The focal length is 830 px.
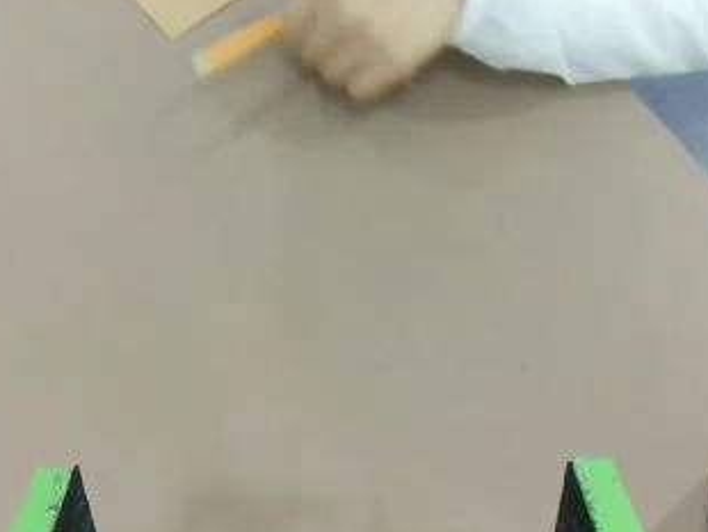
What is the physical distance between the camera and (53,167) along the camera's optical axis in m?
0.499

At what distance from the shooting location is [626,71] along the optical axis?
0.548 metres

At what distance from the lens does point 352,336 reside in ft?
1.595

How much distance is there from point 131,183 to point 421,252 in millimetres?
185

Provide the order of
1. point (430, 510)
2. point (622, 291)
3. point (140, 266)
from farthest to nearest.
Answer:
point (622, 291) → point (140, 266) → point (430, 510)

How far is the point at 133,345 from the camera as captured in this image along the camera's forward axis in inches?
18.40

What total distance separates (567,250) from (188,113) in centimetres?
26.0

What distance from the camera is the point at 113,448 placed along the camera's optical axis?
0.446 m

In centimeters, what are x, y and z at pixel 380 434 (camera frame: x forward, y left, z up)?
(46.8, -1.5, -9.6)

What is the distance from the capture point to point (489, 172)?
0.534m

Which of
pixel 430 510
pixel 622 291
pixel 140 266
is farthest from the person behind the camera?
pixel 622 291

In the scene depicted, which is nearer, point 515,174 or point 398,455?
point 398,455

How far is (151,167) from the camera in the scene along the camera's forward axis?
0.507 metres

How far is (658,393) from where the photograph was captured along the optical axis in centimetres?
49.6

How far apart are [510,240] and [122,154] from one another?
0.252 metres

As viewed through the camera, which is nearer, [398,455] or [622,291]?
[398,455]

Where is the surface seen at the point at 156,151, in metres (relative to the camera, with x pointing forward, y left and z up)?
(0.512, 0.125, 0.072)

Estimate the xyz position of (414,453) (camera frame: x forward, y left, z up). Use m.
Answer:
(0.466, -0.035, -0.107)

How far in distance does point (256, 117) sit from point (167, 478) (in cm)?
23.3

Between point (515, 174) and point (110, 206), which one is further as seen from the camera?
point (515, 174)

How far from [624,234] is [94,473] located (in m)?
0.364

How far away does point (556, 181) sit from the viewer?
21.21 inches

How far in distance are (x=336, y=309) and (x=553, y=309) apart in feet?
0.445
